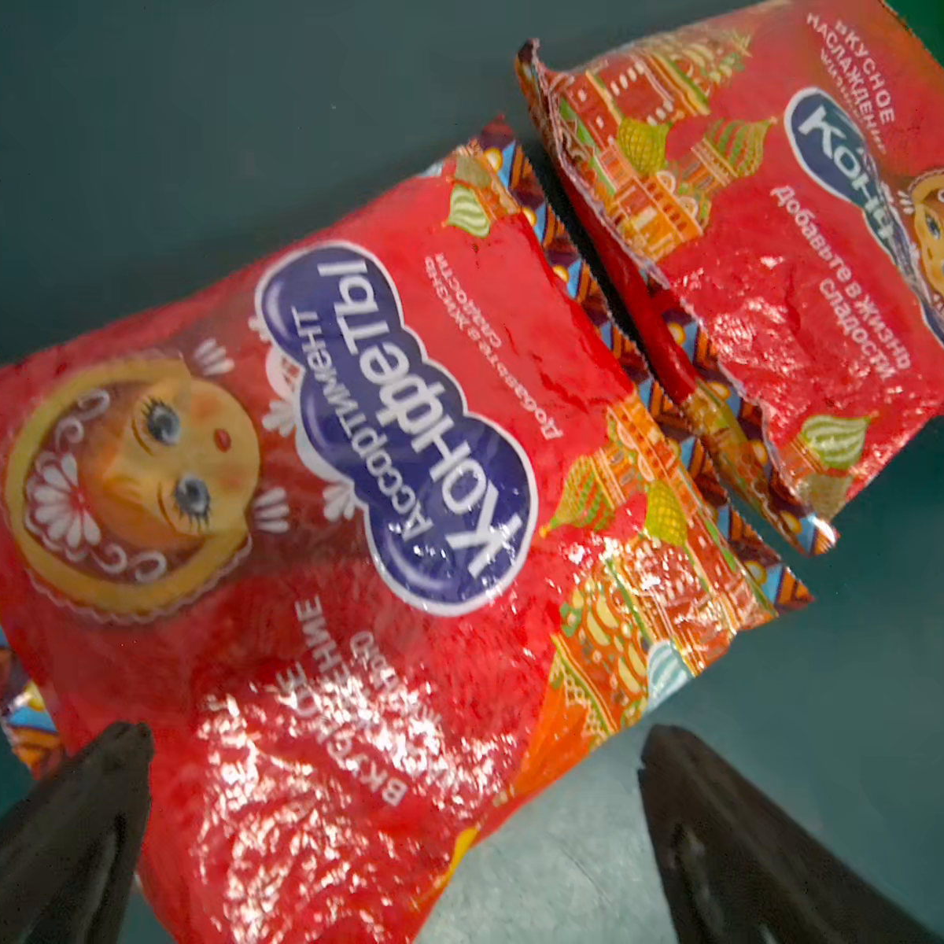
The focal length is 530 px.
Prompt: Which way is the red candy bag at (323, 522) from the hand, and how far along each of the hand's axes? (in millimetres) Just the number. Count right and down and forward as positive.
Response: -21, -6, 64

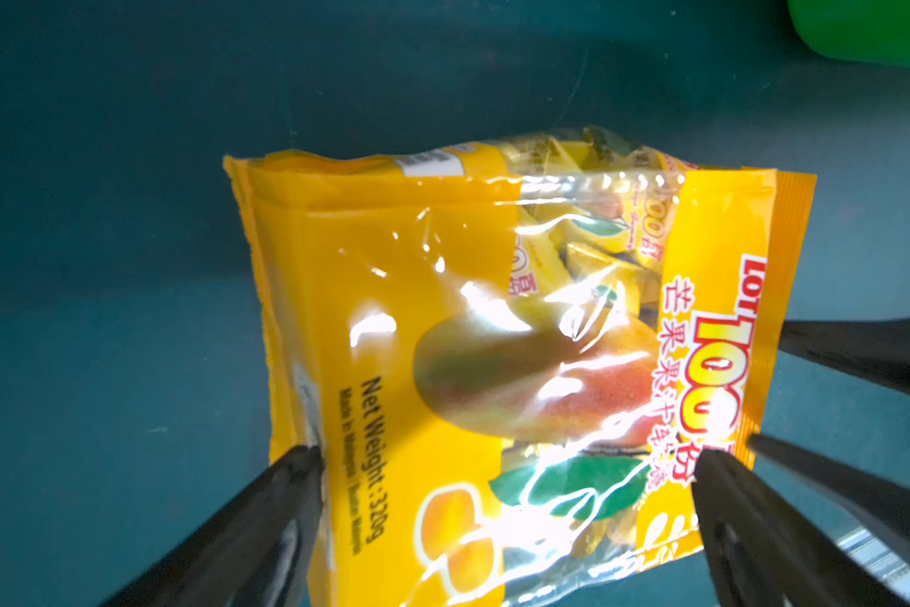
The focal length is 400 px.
Prompt: Which way is the yellow-orange bag at (524, 302) from the hand, and how far along each of the hand's axes? (in millimetres) Just the number. Count right and down and forward as positive.
Response: 4, -34, 18

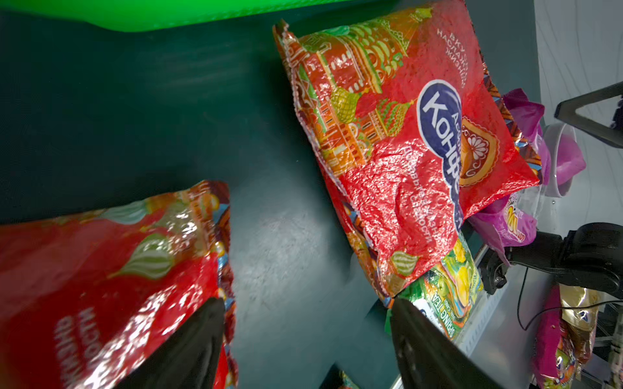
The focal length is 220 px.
Prompt: Which way is the red candy bag at (107, 276) from the hand, and how far along each of the hand's axes? (in millimetres) Just the number. Use signs: + is right and down and forward.
Response: -84, -16, 4

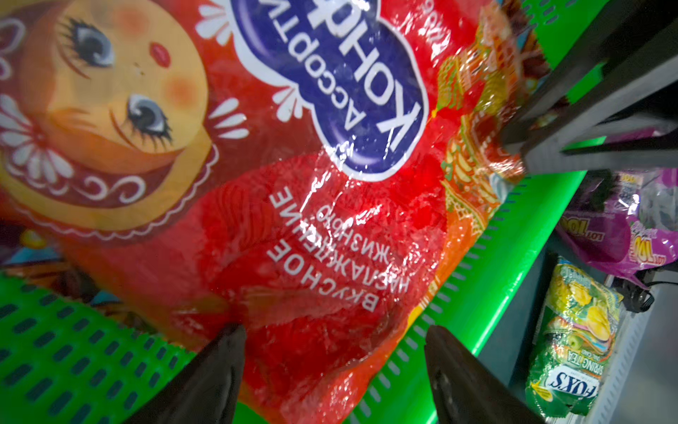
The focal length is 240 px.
Prompt: Which way is the red candy bag at (255, 158) from the hand, and how far along each of the hand's axes? (in millimetres) Just the number. Count right and down and forward as positive.
Response: -27, -66, 14

